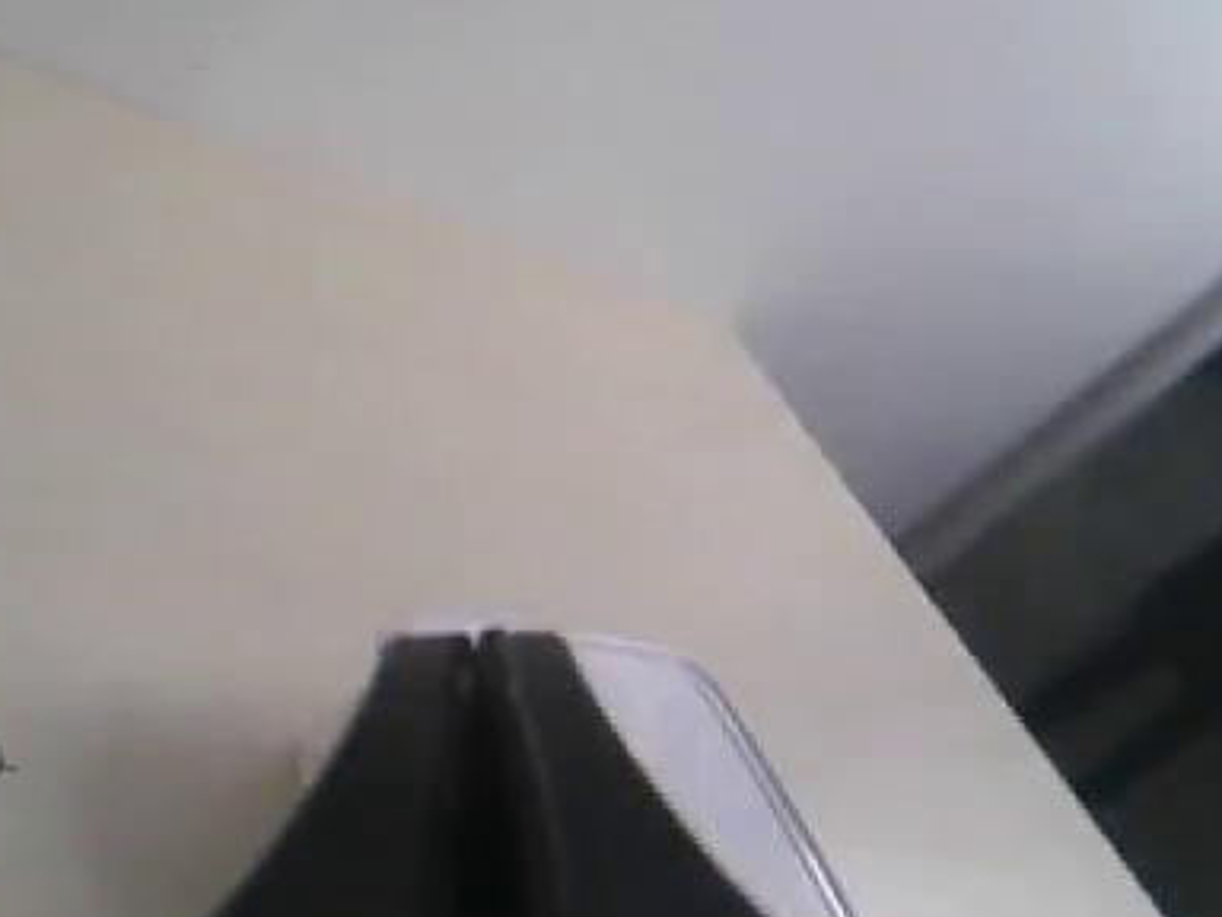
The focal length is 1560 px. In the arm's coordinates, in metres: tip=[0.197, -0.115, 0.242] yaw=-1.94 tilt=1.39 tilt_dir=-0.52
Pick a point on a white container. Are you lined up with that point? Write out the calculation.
White container: at (736, 800)
Going straight down, the gripper lands: below the picture
Offset right in the picture: about 0.278 m
Offset up in the picture: about 0.261 m
Picture right, in the arm's axes = (cos(yaw), sin(yaw)) = (cos(-1.94), sin(-1.94)) = (-0.361, -0.933)
Picture up, in the arm's axes = (-sin(yaw), cos(yaw)) = (0.933, -0.361)
Move = offset right * picture right + offset up * picture up = 0.278 * (-0.361, -0.933) + 0.261 * (0.933, -0.361) = (0.143, -0.354) m
New position = tip + move = (0.197, -0.115) + (0.143, -0.354) = (0.340, -0.469) m
Length of the move = sqrt(0.143^2 + (-0.354)^2) = 0.382 m
Lined up (within 0.02 m)? 0.382 >= 0.02, so no
